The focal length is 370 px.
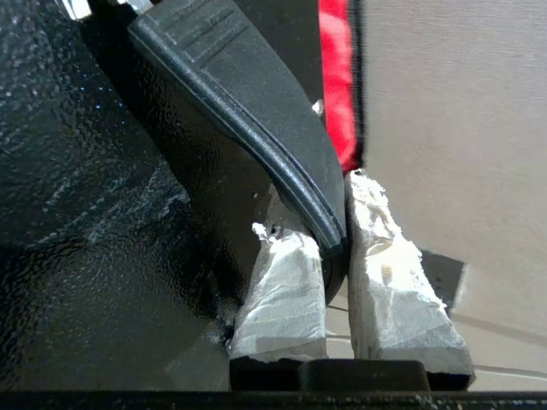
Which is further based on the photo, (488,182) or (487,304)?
(487,304)

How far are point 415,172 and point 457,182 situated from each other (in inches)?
1.27

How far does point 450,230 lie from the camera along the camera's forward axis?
0.321 m

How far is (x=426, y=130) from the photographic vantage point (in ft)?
0.847

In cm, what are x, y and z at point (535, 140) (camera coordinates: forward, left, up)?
(22.4, -16.8, 4.2)

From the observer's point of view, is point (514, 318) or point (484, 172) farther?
point (514, 318)

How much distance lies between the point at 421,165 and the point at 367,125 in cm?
5.3

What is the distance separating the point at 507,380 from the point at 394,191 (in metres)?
0.360

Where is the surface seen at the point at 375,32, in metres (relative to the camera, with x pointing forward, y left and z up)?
(0.226, -0.064, 0.108)

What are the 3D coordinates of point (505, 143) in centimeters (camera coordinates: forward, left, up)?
(23.7, -15.6, 4.1)

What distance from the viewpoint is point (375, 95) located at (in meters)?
0.258

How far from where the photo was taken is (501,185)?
0.858 feet

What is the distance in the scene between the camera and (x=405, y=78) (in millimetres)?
238

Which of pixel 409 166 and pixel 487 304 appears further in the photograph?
pixel 487 304

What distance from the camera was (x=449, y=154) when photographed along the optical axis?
26.3 centimetres

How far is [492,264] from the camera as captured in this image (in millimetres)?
328

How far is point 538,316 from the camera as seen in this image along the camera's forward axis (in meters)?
0.351

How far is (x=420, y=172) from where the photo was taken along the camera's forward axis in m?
0.289

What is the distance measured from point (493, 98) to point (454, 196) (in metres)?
0.093

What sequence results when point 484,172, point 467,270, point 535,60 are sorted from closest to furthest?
point 535,60 → point 484,172 → point 467,270

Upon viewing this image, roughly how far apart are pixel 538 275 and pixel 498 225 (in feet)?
0.236

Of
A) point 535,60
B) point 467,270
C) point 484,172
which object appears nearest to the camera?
point 535,60

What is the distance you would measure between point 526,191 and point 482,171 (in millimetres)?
34
